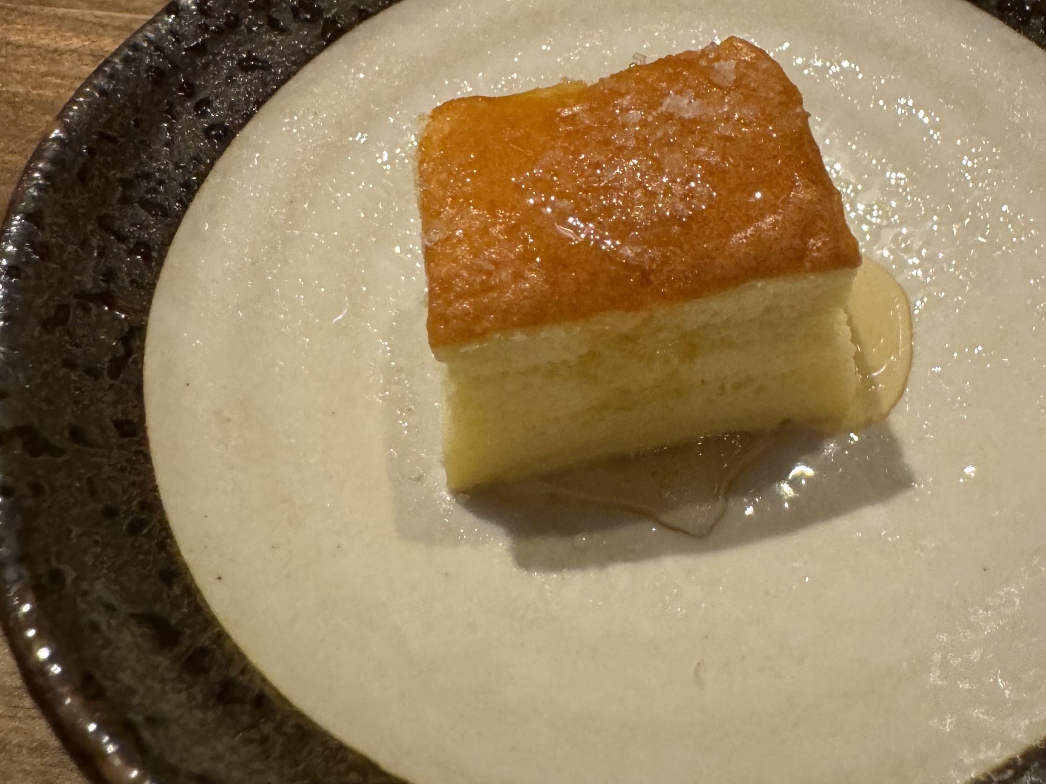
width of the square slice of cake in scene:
0.05 meters.
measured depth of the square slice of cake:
0.15 meters.
